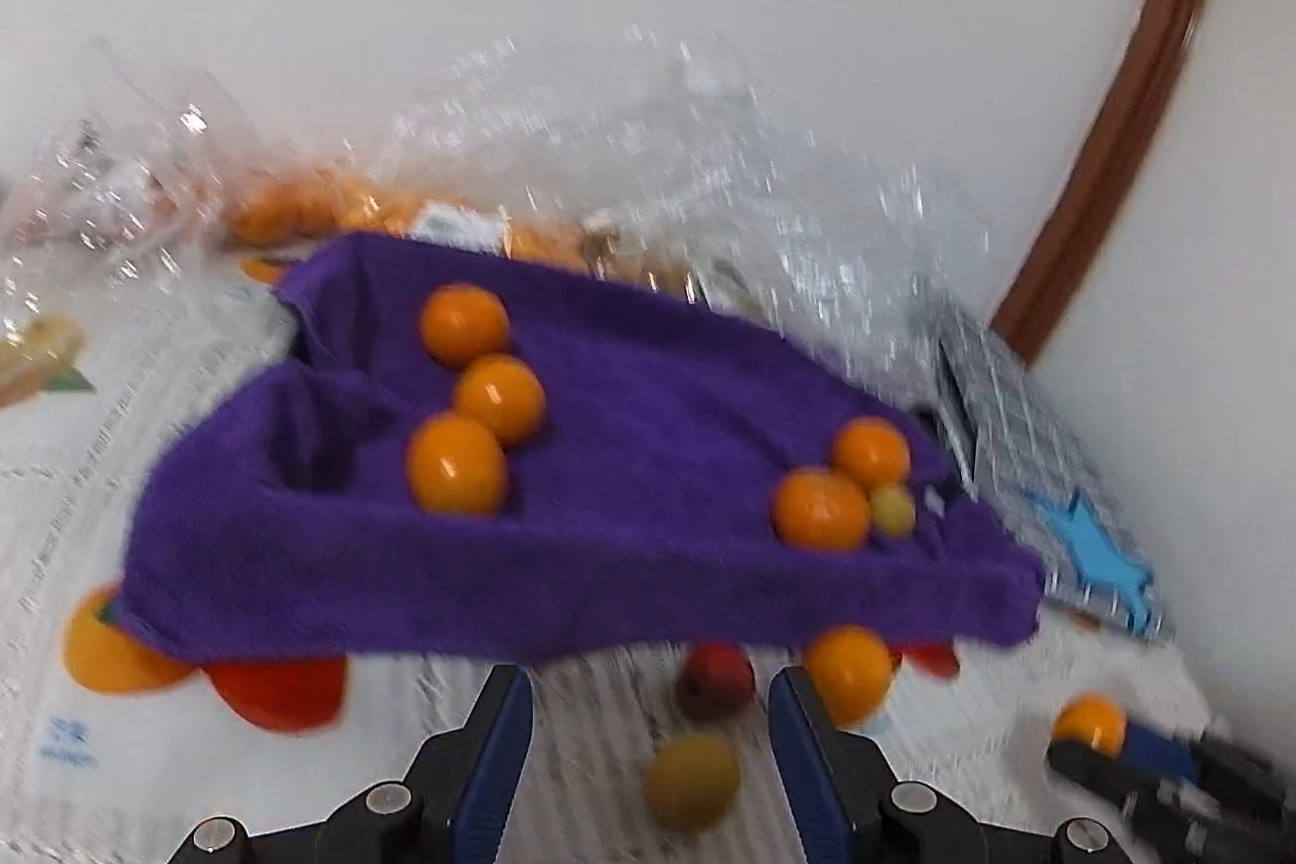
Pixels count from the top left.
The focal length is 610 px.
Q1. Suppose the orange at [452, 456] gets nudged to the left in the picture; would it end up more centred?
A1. No.

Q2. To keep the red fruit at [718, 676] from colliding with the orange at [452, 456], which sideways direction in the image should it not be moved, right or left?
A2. Left.

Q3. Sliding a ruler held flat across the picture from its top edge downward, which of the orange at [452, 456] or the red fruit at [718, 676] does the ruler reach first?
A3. The orange.

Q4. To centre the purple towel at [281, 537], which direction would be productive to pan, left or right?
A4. Left.

